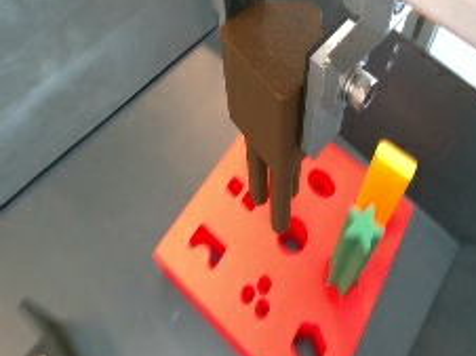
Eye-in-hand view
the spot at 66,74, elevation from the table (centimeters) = 5.4
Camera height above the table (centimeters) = 41.8
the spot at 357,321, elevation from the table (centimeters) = 5.0
